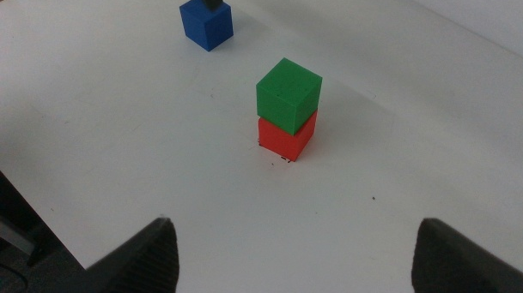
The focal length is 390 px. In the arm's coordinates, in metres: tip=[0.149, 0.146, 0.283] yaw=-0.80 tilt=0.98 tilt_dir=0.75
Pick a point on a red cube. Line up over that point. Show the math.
Red cube: at (288, 138)
Where the gripper would land: below the picture
Error right in the picture ~ 0.015 m
Error up in the picture ~ 0.217 m
Picture right, in the arm's axes = (cos(yaw), sin(yaw)) = (cos(-0.80), sin(-0.80)) = (0.697, -0.717)
Picture up, in the arm's axes = (-sin(yaw), cos(yaw)) = (0.717, 0.697)
Move = error right * picture right + error up * picture up = 0.015 * (0.697, -0.717) + 0.217 * (0.717, 0.697) = (0.166, 0.140) m
New position = tip + move = (0.149, 0.146) + (0.166, 0.140) = (0.315, 0.286) m
Distance to move = sqrt(0.166**2 + 0.140**2) = 0.217 m
Lined up before moving (within 0.02 m)? 0.217 >= 0.02, so no
